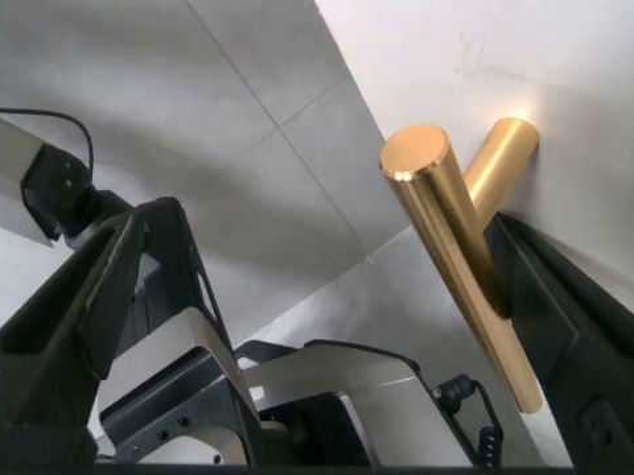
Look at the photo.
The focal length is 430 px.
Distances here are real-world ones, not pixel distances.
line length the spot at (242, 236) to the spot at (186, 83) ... 11.8 inches
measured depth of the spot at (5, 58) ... 20.2 inches
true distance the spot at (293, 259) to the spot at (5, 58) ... 22.5 inches
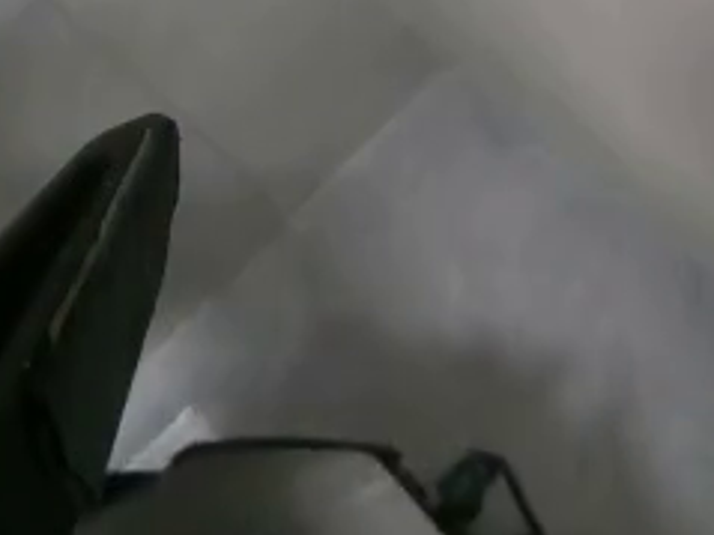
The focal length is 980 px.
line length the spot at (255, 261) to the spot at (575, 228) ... 13.8 inches
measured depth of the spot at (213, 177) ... 36.9 inches
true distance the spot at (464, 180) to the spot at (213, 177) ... 9.5 inches
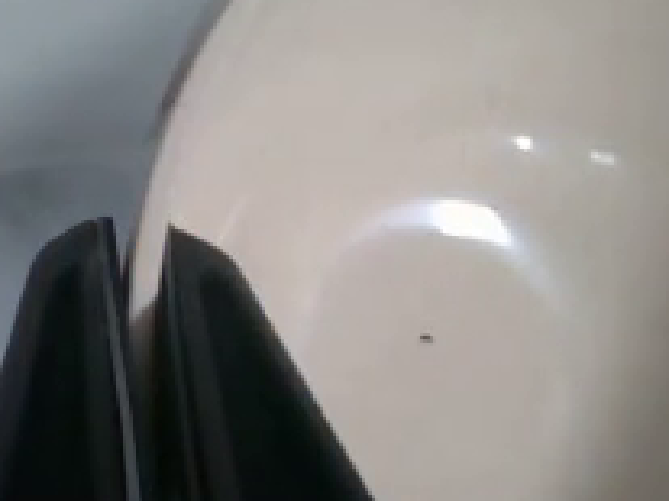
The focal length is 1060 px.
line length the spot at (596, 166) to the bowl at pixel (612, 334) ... 1.1 inches
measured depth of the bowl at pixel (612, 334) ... 7.7 inches
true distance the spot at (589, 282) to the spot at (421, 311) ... 1.2 inches
